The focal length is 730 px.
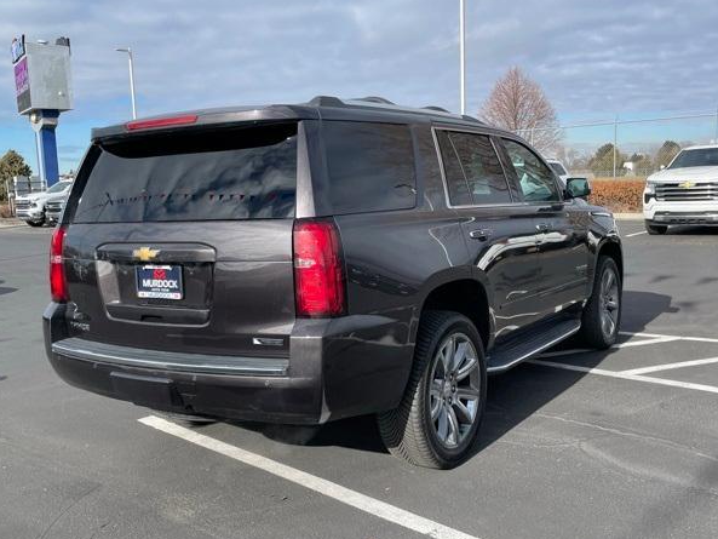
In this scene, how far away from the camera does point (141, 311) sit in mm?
3706

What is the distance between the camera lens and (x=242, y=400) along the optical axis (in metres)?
3.37

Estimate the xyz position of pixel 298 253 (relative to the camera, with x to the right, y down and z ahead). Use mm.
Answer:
(-270, -70, 3266)

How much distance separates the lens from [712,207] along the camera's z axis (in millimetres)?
14606

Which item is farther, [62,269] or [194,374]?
[62,269]

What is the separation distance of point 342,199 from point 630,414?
2563 millimetres

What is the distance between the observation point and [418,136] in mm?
4165

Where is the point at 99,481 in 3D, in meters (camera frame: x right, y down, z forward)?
(-1.39, 1.14, 3.95)

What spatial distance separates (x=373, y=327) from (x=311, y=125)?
1000 millimetres

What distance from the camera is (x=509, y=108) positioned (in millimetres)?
41443

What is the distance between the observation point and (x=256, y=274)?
11.0 ft

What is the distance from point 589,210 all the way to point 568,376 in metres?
1.42

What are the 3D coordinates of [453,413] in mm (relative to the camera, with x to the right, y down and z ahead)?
(528, 805, 4095)

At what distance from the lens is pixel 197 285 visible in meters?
3.51

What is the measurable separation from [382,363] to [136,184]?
1.64 metres

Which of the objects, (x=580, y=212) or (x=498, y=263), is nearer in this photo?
(x=498, y=263)

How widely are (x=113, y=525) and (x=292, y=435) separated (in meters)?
1.34

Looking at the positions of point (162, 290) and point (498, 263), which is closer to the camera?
point (162, 290)

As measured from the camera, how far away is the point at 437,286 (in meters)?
3.84

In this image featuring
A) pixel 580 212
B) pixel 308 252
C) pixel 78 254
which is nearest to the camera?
pixel 308 252

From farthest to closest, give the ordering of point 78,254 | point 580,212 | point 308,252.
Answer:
point 580,212 > point 78,254 > point 308,252

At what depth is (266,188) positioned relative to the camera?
3453 millimetres

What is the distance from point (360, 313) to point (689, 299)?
260 inches
